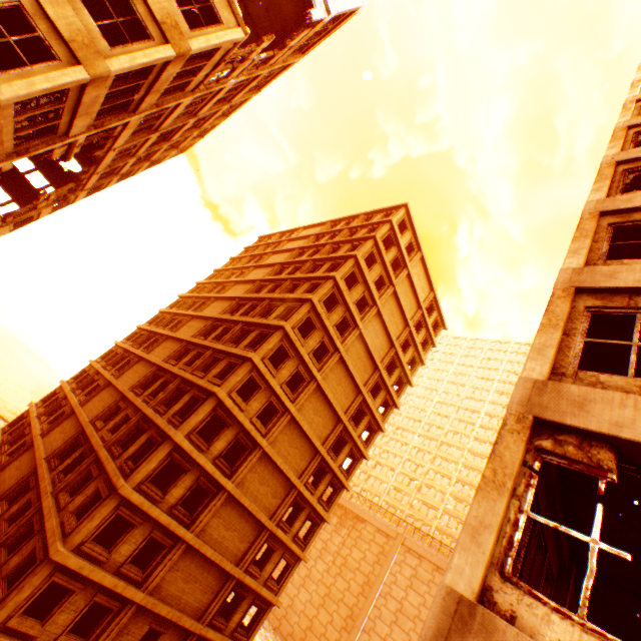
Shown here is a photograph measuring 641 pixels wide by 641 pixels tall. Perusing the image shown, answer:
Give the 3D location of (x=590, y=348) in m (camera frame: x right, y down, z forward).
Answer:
(5.64, 0.58, 6.70)

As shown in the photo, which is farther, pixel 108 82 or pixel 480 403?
pixel 480 403

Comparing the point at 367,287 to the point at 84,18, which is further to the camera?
the point at 367,287

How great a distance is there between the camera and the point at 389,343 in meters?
30.5

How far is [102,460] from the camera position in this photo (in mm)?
17750

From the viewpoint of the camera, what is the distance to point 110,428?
69.2 feet

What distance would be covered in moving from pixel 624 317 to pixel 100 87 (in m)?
15.0

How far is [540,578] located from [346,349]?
20674mm

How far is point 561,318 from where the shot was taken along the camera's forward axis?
5.42 m

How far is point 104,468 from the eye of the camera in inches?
699

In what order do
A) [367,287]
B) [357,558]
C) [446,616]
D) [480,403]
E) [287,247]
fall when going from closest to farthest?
[446,616] < [367,287] < [287,247] < [357,558] < [480,403]

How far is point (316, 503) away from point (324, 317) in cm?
1416

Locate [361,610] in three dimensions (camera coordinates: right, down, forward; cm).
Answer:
(506, 3616, 3997)

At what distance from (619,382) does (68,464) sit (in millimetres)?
26066

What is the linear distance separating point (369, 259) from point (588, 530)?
25.6 meters

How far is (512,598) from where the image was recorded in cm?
314

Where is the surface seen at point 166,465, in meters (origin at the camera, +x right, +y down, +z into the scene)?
(-11.30, 10.63, 23.55)

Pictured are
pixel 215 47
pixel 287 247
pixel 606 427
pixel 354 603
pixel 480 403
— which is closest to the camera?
pixel 606 427

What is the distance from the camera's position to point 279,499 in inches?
883

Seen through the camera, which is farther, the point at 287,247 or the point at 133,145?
the point at 287,247

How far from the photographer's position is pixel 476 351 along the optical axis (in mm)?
77938

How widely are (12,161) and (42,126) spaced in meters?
2.18

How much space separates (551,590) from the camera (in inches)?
248
